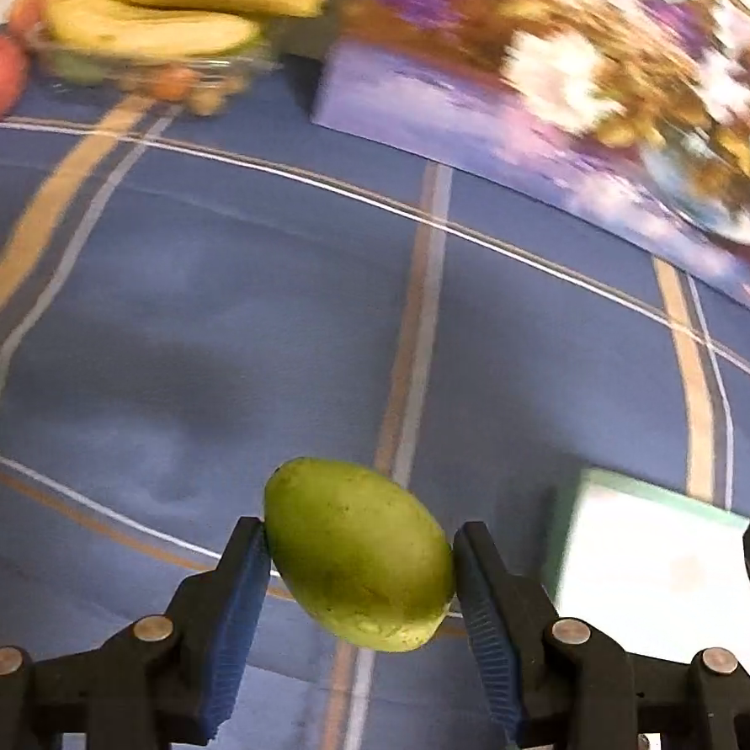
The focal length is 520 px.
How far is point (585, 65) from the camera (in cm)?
26.7
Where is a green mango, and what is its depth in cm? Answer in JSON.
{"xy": [363, 556], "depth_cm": 10.2}
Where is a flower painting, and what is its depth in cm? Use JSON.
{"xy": [592, 13], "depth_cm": 23.7}
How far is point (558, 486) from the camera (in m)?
0.253
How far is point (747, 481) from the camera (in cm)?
28.7
